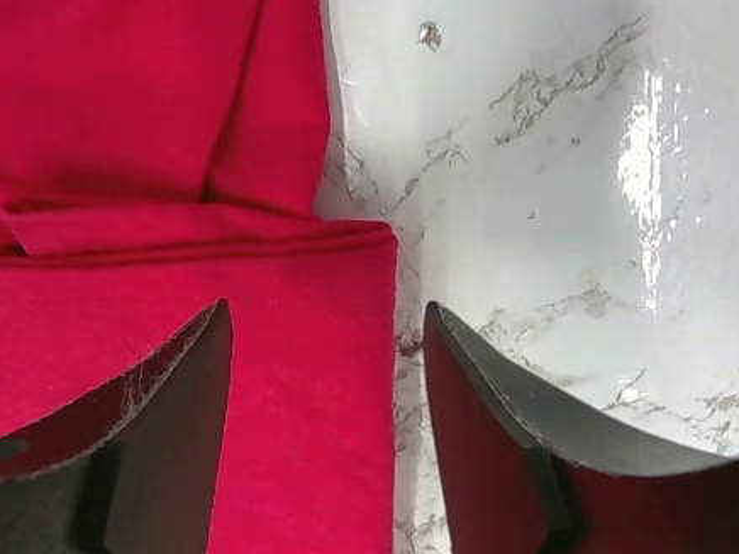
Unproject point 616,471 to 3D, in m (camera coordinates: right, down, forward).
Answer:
(0.023, 0.018, 0.065)

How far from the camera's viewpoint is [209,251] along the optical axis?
17.6 cm

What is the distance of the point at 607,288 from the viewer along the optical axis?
0.554 feet

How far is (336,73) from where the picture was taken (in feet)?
0.539

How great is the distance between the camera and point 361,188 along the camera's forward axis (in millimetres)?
175

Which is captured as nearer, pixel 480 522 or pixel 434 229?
pixel 480 522

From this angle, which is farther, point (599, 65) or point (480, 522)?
point (599, 65)

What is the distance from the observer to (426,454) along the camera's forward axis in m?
0.204

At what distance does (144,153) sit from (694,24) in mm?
136

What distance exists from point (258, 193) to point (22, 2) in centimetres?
8.2

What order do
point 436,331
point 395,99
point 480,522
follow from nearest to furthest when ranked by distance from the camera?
point 480,522
point 436,331
point 395,99

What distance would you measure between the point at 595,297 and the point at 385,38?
8.3 cm

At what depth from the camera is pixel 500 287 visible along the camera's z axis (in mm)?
176

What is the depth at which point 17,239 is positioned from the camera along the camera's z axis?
186 mm

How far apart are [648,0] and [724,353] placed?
8.7cm

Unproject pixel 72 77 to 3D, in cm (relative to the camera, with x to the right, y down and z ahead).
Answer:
(-8.0, -5.4, 17.1)

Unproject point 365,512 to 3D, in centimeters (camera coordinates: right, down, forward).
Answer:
(-0.1, 7.0, 20.2)

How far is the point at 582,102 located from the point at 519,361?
0.070 metres

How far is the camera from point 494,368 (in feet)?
0.353

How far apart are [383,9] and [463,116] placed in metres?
0.032

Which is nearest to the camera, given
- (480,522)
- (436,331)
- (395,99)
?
(480,522)

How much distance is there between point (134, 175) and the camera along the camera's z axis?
0.178 metres

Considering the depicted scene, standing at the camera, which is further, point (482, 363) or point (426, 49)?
point (426, 49)
